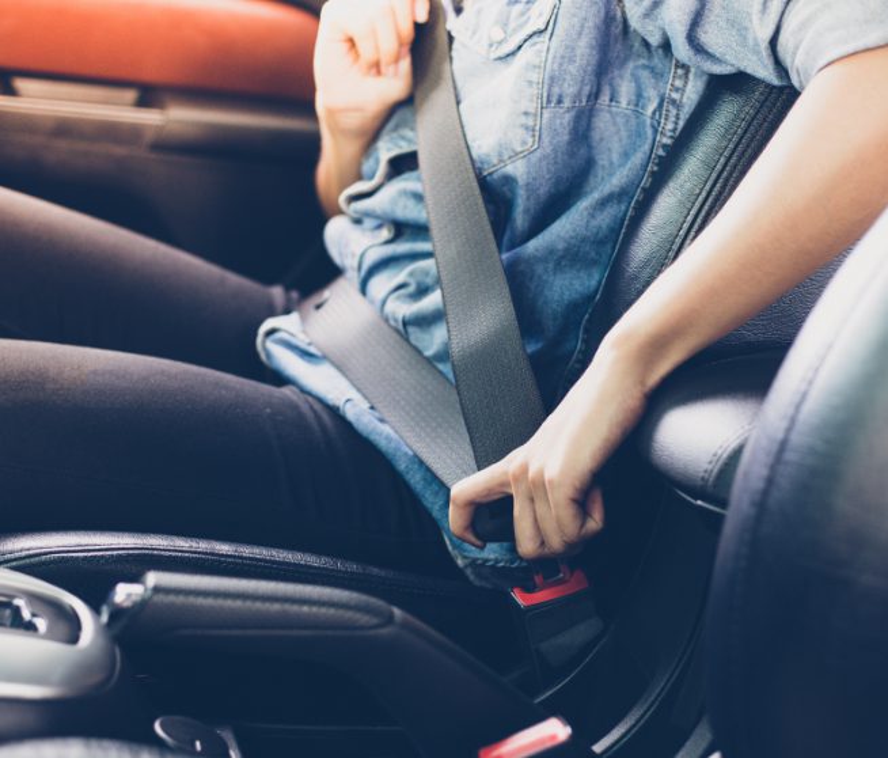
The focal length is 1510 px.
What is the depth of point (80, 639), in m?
0.811
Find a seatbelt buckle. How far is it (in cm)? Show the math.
Position in the image: (557, 618)
Edge pixels: (554, 679), (560, 563)
Apparent size = sqrt((560 - 554)^2 + (679 - 563)^2) = 116 px
Real size ≈ 7.7 cm
Distance from the camera = focal length * real size / apparent size = 1510 * 7.7 / 116 = 100.2 cm
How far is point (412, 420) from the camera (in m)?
1.035
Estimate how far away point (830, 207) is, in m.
0.840
